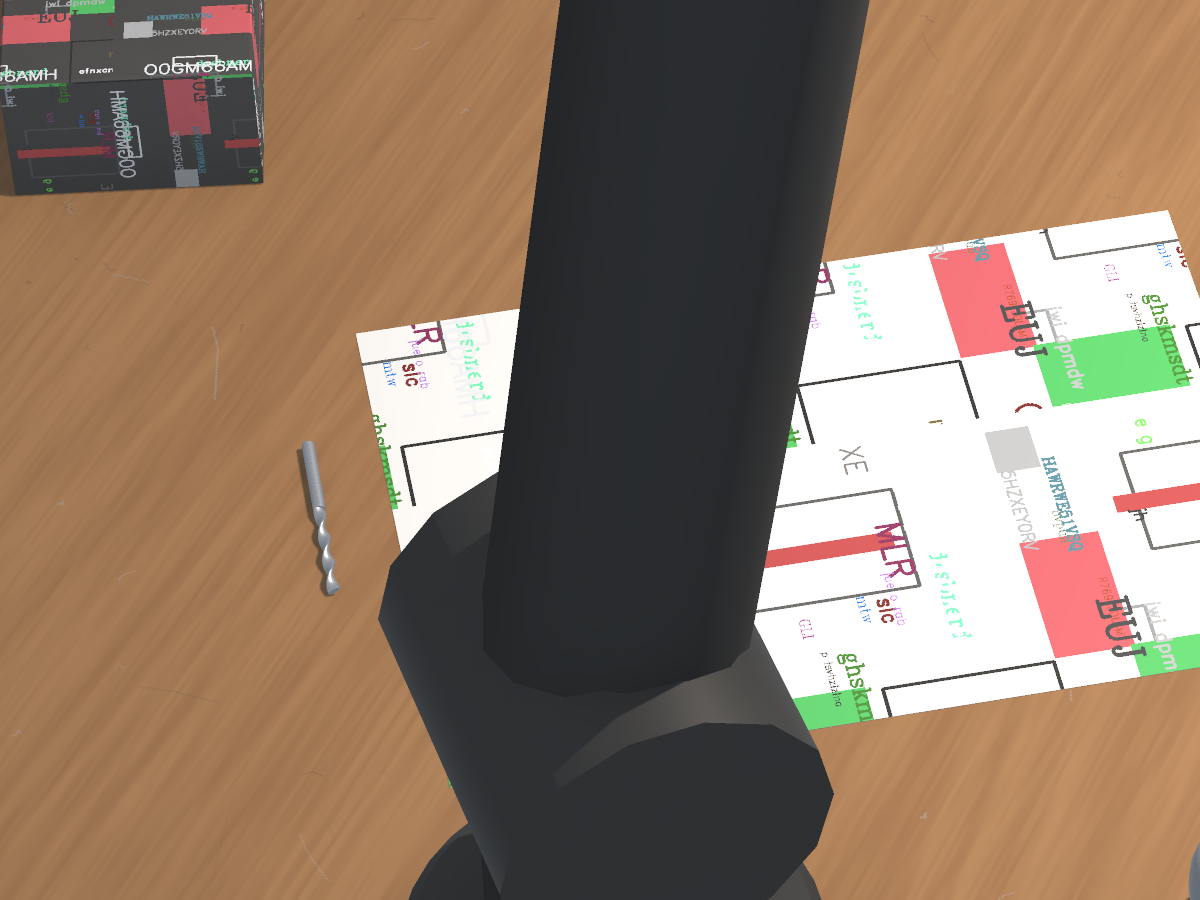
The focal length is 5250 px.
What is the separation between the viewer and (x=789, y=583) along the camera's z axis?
1784mm

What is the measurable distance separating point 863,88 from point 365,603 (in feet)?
0.995

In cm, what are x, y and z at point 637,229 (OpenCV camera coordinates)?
(1.0, -5.8, 137.3)

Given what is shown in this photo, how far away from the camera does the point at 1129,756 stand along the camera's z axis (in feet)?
5.674

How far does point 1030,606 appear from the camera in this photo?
1.774m

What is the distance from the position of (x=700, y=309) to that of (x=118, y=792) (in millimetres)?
417

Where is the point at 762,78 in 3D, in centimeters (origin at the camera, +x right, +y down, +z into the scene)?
(4.1, -9.4, 133.5)

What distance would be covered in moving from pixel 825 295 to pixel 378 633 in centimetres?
21.8

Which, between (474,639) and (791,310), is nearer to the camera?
(791,310)

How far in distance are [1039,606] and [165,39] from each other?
0.383 meters

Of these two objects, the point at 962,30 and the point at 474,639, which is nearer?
the point at 474,639

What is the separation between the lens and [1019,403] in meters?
1.836

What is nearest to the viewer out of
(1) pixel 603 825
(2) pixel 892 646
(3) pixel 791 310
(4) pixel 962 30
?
(3) pixel 791 310

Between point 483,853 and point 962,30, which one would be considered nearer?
point 483,853

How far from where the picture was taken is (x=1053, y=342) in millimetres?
1855

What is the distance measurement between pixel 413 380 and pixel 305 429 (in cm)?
4.3

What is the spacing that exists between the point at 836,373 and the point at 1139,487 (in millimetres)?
117

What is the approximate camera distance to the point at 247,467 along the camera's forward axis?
1827 mm

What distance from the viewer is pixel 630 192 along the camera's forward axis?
1.366 meters

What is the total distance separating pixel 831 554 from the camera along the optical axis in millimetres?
1792

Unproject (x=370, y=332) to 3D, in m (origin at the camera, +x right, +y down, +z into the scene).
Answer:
(-0.082, -0.042, 1.868)

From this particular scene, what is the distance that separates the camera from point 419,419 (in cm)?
184.0

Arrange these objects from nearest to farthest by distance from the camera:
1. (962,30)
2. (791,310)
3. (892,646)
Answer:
1. (791,310)
2. (892,646)
3. (962,30)
